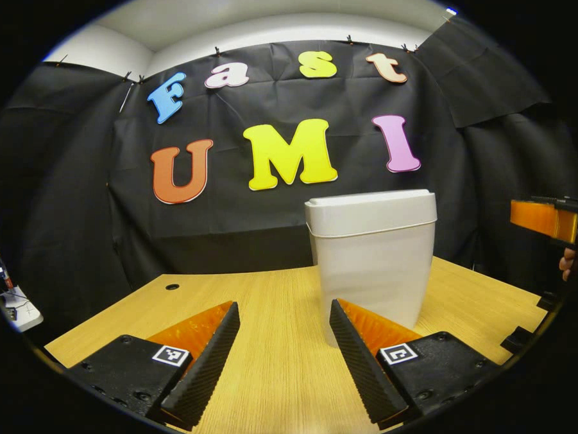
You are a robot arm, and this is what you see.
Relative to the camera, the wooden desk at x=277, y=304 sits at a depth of 46.5 cm.
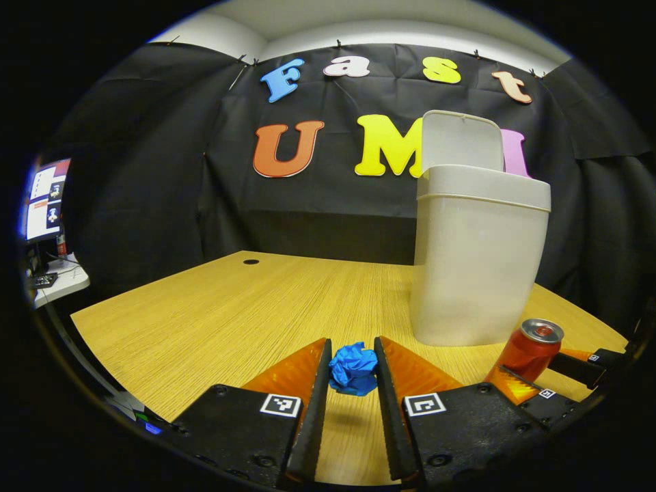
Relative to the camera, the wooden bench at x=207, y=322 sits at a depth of 32.0 cm.
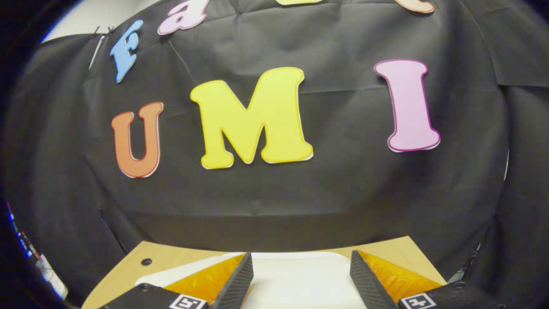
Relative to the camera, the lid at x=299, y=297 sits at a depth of 10.4 cm.
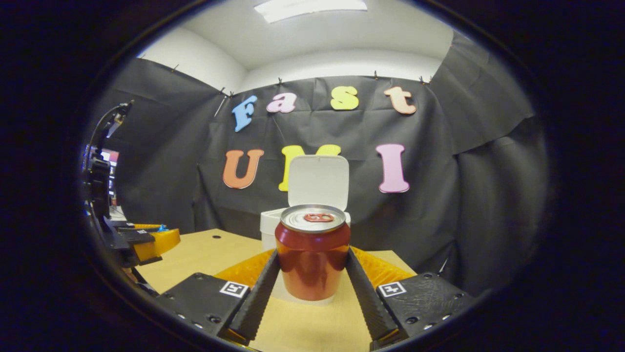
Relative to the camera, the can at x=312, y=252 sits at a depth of 9.5 cm.
